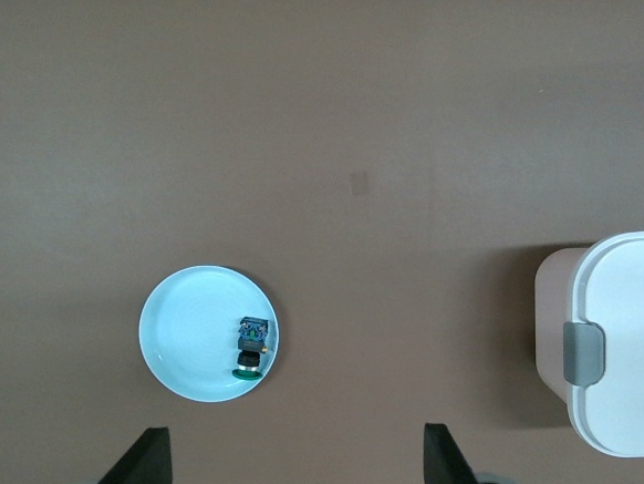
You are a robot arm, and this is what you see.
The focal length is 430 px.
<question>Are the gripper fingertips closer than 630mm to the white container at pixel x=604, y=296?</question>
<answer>yes</answer>
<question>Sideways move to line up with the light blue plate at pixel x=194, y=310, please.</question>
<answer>169mm left</answer>
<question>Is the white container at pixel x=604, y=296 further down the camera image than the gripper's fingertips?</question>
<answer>no</answer>
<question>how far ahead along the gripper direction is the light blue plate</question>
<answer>411mm</answer>
